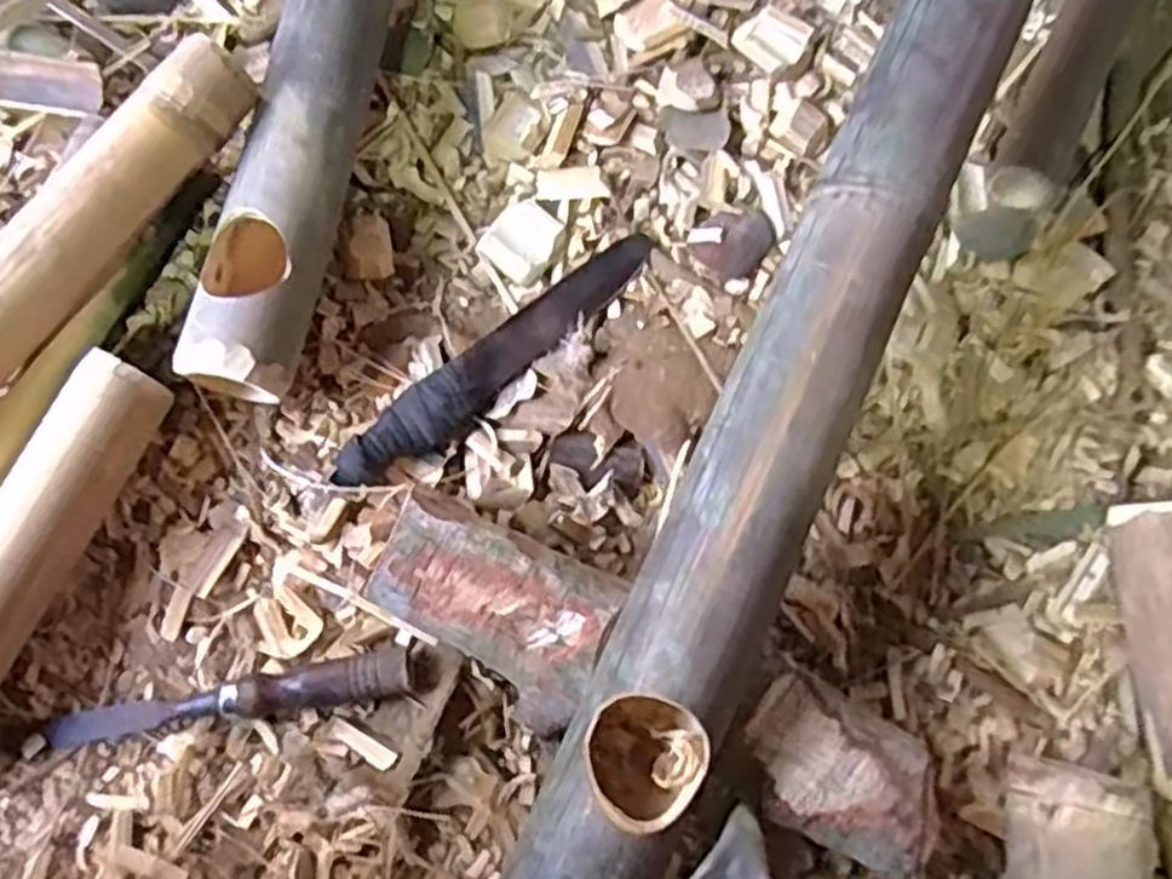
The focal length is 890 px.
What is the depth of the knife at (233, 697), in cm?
51.2
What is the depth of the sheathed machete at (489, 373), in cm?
57.4
